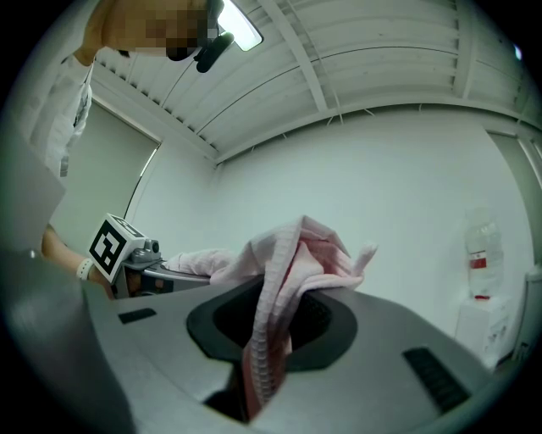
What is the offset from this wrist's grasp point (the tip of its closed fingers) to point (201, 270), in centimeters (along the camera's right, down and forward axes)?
(-9.3, 2.7, 5.1)

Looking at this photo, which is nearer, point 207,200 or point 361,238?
point 361,238

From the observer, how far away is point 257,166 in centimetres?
165.2

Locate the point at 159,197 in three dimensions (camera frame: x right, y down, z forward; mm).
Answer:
(-1525, -227, 1394)

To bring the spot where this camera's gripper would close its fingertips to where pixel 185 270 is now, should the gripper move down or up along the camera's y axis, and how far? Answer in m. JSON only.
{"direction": "down", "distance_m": 0.031}

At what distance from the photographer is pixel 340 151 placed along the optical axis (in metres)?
1.087

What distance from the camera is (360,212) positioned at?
2.758 feet

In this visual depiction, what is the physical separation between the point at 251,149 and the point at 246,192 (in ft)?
2.709

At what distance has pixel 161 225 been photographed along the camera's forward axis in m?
1.375

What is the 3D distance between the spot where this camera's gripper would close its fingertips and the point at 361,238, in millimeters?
926

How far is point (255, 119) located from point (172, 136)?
52.17 inches

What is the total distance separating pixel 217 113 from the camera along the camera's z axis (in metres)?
1.419

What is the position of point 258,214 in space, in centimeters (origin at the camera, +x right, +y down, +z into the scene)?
(-14.6, 1.0, 134.9)

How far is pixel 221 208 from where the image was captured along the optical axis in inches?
69.51

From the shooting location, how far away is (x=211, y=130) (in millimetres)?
1702

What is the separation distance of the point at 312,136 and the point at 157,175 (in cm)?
209.2

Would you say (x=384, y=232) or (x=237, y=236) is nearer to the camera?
(x=384, y=232)

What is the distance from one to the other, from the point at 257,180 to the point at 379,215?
4.334 feet

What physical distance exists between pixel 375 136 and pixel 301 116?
0.885 metres

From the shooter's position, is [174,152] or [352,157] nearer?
[352,157]

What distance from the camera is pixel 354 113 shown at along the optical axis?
112.5 centimetres

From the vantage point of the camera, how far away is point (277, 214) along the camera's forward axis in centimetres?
122.4

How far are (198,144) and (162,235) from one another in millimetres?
1526

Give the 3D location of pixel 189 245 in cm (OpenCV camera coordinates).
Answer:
(-120.6, 45.7, 164.0)

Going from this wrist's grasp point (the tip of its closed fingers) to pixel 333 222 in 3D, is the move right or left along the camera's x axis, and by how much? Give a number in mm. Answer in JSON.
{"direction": "right", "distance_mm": 474}

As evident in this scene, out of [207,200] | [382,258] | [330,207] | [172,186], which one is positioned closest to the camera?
[382,258]

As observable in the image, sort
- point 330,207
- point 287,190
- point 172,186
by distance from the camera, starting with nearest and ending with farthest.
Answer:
1. point 330,207
2. point 287,190
3. point 172,186
